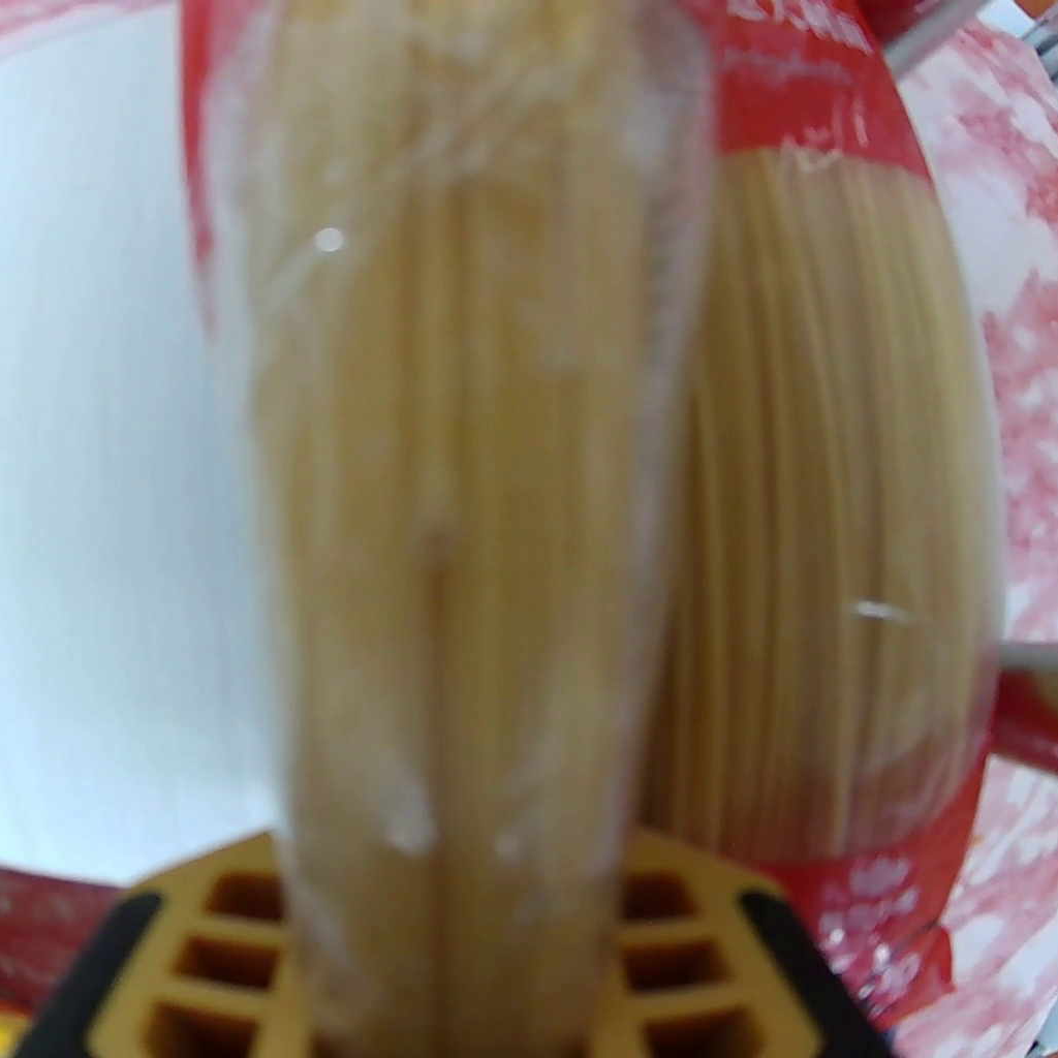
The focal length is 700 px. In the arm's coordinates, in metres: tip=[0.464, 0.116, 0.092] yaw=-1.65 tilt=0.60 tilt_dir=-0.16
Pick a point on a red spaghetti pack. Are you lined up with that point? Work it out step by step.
Red spaghetti pack: at (454, 465)
Going straight down, the gripper lands at: (469, 842)
Offset right in the image ≈ -0.005 m
Offset up in the image ≈ 0.047 m
Image right, in the arm's axes = (cos(yaw), sin(yaw)) = (cos(-1.65), sin(-1.65)) = (-0.079, -0.997)
Image up, in the arm's axes = (-sin(yaw), cos(yaw)) = (0.997, -0.079)
Move = offset right * image right + offset up * image up = -0.005 * (-0.079, -0.997) + 0.047 * (0.997, -0.079) = (0.047, 0.001) m
Goal = tip + move = (0.464, 0.116) + (0.047, 0.001) = (0.511, 0.117) m
Distance to move = sqrt(0.047^2 + 0.001^2) = 0.047 m
Lined up (within 0.02 m)? 0.047 >= 0.02, so no
